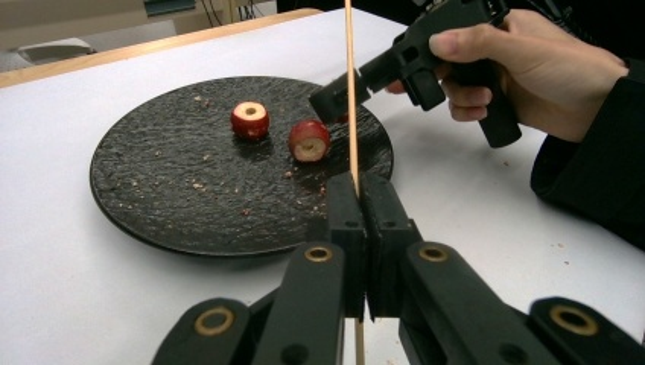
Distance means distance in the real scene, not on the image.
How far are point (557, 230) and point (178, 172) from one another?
26.5cm

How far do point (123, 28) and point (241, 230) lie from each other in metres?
1.511

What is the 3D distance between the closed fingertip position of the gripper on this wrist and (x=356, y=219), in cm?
3.1

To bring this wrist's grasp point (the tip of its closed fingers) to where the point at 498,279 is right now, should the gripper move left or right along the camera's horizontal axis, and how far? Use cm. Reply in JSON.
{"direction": "right", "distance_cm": 9.4}

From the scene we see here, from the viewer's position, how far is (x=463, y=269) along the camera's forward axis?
6.5 centimetres

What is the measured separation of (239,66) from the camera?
0.392 m

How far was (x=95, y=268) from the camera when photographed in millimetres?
184

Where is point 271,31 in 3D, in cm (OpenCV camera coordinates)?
(-7.6, -22.3, 48.5)

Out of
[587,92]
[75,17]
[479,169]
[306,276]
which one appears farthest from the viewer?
[75,17]

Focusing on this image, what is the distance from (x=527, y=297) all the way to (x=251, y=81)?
0.278m

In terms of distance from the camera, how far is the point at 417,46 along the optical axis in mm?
202

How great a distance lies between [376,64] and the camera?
215 millimetres

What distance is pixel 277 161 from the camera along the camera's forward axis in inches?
9.82

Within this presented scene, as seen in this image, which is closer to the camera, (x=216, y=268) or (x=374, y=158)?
(x=216, y=268)

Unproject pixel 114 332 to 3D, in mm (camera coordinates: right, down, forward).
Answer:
(-101, 73, 159)

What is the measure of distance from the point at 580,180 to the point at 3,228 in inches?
14.44

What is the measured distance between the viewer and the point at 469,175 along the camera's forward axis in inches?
10.46

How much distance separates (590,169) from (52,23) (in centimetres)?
168.1

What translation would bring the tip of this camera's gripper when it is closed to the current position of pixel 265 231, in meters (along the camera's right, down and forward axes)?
(-0.043, 0.021, 0.076)

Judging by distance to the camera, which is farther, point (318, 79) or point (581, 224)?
point (318, 79)

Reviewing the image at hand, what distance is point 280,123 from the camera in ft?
0.939

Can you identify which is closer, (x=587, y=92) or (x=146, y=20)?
(x=587, y=92)

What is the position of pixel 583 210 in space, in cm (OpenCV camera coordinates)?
(18.3, 2.0, 22.9)

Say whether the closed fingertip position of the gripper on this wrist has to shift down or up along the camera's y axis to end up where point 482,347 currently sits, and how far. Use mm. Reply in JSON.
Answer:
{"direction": "down", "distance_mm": 16}

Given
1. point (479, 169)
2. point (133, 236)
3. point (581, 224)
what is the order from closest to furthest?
1. point (133, 236)
2. point (581, 224)
3. point (479, 169)

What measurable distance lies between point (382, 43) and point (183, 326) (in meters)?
0.487

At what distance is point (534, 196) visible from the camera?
25.0cm
